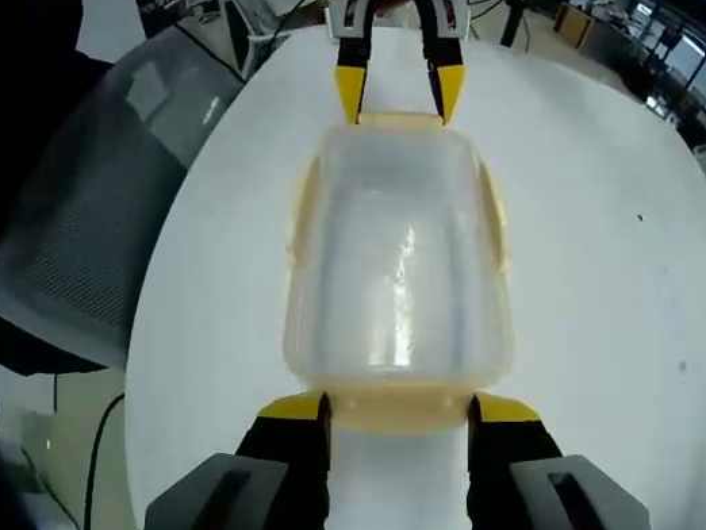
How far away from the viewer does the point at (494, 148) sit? 11.1 inches.
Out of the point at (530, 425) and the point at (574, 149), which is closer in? The point at (530, 425).
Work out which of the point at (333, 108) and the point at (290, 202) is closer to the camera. The point at (290, 202).
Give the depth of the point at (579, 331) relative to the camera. 7.3 inches.
